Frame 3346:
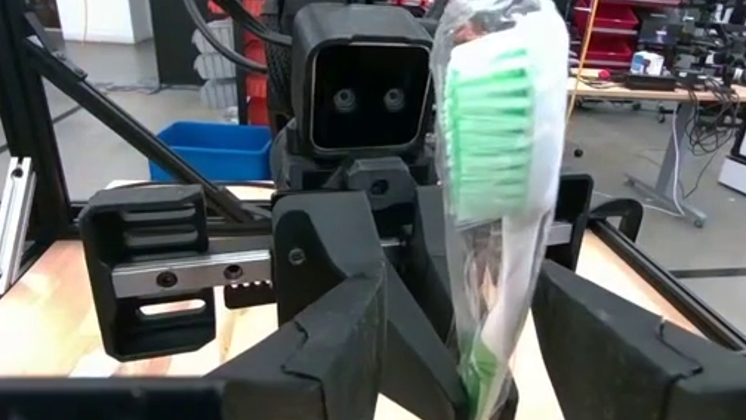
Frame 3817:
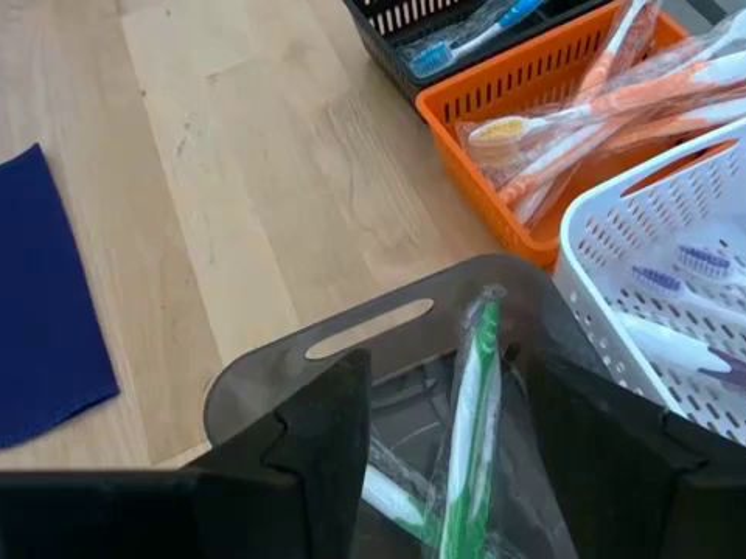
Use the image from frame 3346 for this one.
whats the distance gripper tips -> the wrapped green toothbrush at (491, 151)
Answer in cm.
4
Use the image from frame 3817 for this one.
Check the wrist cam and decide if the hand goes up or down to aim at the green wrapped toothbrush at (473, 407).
down
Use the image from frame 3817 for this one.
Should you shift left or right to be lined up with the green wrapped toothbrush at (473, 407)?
right
